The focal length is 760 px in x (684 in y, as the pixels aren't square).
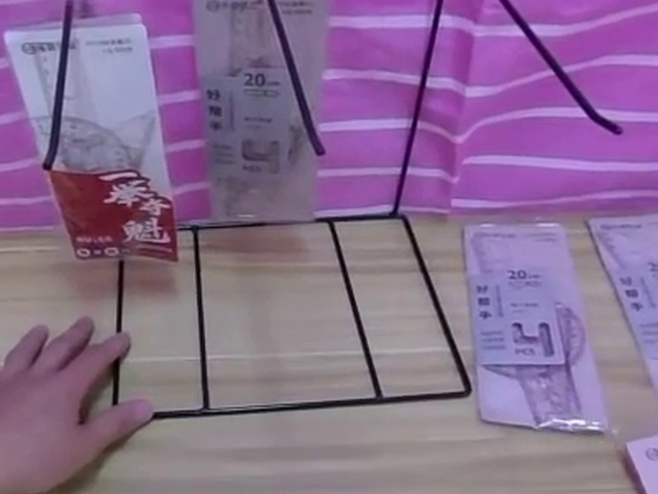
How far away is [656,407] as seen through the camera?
0.561 meters

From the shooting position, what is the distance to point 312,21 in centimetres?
47.7

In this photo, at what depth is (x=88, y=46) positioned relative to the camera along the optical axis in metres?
0.428

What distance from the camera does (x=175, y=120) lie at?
0.568 metres

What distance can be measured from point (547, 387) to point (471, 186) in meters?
0.207

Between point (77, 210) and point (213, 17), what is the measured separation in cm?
17.6

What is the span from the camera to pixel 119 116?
0.466 meters

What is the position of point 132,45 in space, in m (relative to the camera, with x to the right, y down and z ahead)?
(-0.114, -0.130, 0.432)

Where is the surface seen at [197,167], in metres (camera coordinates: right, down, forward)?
(-0.104, -0.070, 0.595)

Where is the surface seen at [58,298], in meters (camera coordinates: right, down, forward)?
(-0.220, 0.047, 0.598)

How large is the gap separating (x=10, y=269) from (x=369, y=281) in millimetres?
300

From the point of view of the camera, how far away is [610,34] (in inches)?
23.60

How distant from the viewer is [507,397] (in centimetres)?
55.6

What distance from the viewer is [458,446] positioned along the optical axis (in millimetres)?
537

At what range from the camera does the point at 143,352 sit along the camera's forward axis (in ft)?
1.855
